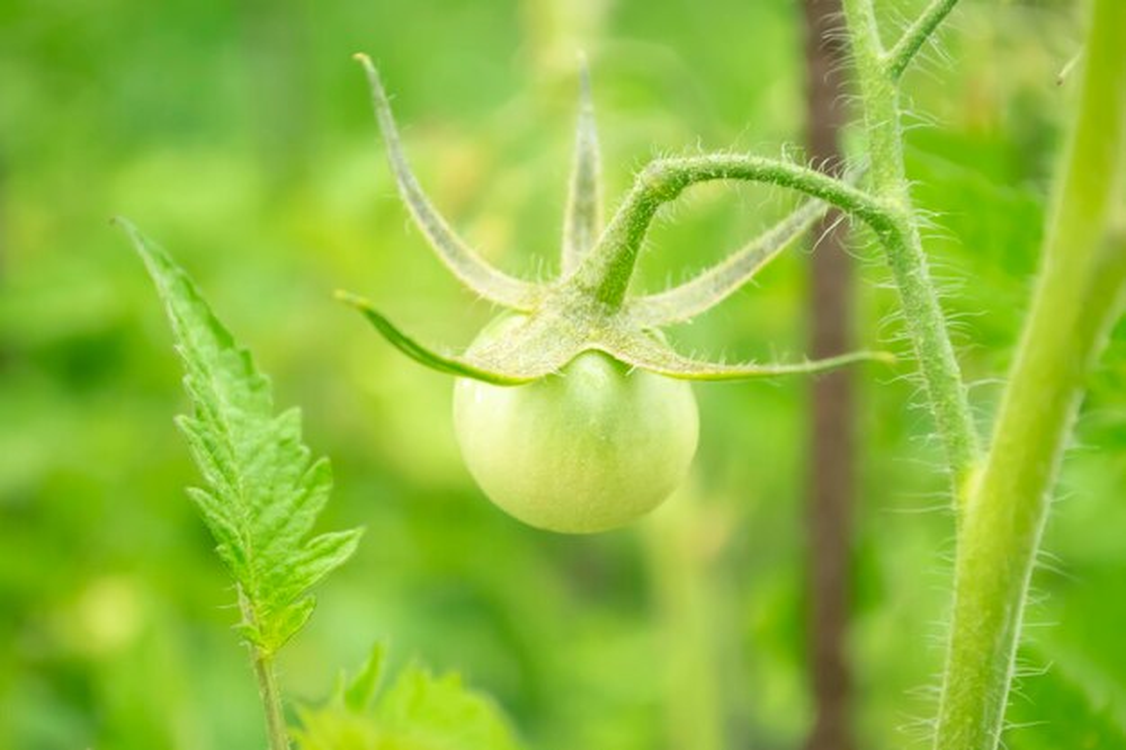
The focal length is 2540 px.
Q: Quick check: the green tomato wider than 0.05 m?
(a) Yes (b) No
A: (b) No
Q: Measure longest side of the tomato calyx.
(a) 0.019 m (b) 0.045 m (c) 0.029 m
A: (b) 0.045 m
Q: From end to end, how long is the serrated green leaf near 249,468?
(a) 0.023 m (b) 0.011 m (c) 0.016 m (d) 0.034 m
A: (d) 0.034 m
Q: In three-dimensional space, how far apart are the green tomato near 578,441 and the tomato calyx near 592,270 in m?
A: 0.016 m.
